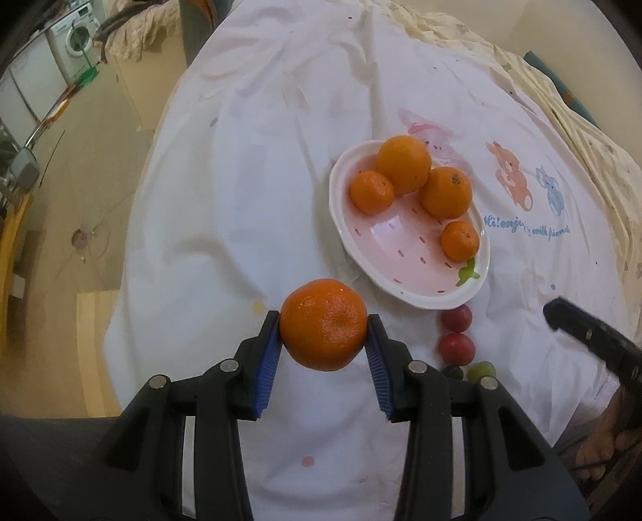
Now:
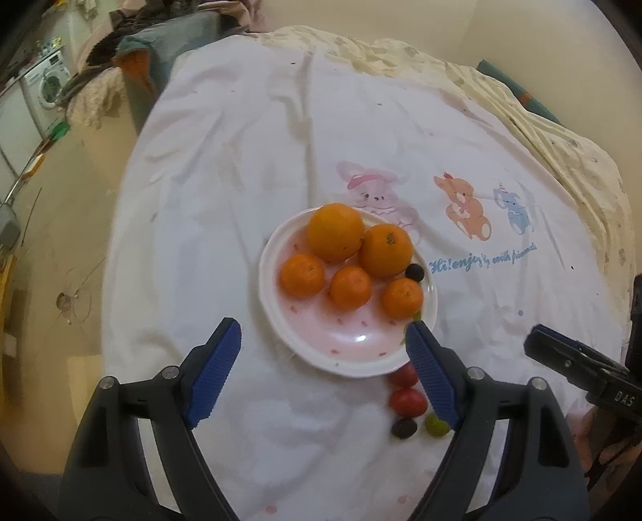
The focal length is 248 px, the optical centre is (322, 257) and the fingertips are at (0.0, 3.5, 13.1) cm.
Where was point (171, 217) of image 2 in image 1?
[233, 125]
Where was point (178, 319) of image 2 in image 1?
[238, 221]
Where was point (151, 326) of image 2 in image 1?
[202, 230]
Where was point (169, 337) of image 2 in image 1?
[224, 243]
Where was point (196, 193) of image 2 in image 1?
[259, 108]
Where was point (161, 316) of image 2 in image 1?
[218, 218]
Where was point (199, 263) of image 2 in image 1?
[262, 171]
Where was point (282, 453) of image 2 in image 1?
[331, 391]
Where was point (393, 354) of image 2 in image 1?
[450, 293]
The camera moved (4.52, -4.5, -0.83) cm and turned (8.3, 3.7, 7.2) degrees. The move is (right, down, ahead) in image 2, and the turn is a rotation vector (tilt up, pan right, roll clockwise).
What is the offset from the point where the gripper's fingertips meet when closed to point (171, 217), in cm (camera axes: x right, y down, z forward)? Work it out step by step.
In image 1: (233, 125)
Lens distortion: too large to triangulate
Depth by eye: about 22.5 cm
Right of the camera: about -16.0 cm
Down from the camera: about -4.2 cm
From the fingertips = (right, down, depth) - fingertips = (-16.0, -4.2, 22.5) - (0.0, 3.5, 13.1) = (-16.0, -7.7, 9.4) cm
Would the fingertips close on that exact spot? no
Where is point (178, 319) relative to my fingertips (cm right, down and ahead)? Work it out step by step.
In image 1: (238, 221)
Lens distortion: too large to triangulate
Depth by eye: about 18.3 cm
Right of the camera: about -12.4 cm
Down from the camera: about 5.4 cm
From the fingertips = (right, down, depth) - fingertips = (-12.4, 5.4, 18.3) - (0.0, 3.5, 13.1) = (-12.4, 1.9, 5.2) cm
Would the fingertips close on that exact spot? no
